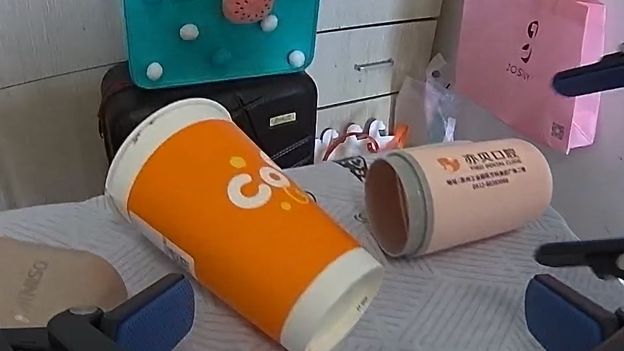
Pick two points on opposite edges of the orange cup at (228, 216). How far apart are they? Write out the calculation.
Physical span ≈ 15.4 cm
Endpoints: (138, 126), (346, 334)
Span in the image = √((346 − 138)² + (334 − 126)²) = 294 px
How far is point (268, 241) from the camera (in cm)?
22.9
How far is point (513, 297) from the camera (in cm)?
29.7
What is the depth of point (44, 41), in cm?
76.7
